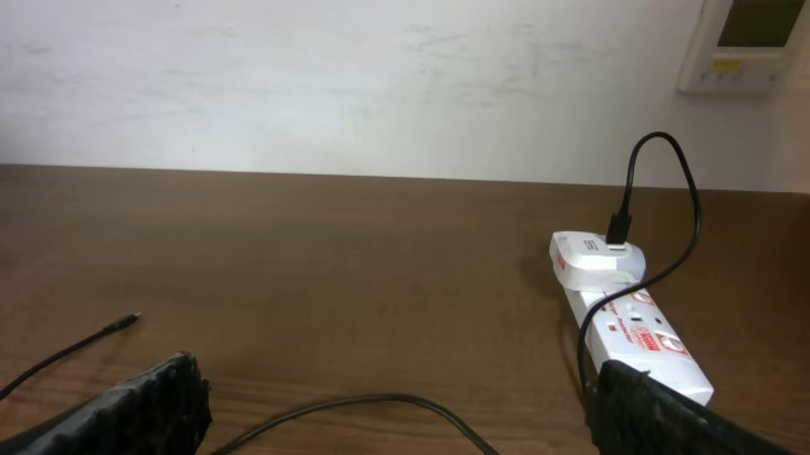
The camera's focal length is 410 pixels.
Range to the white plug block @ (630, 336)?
30.5 cm
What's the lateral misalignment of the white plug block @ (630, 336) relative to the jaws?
Right by 17.0 cm
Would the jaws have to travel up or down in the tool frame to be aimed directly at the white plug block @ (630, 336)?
Down
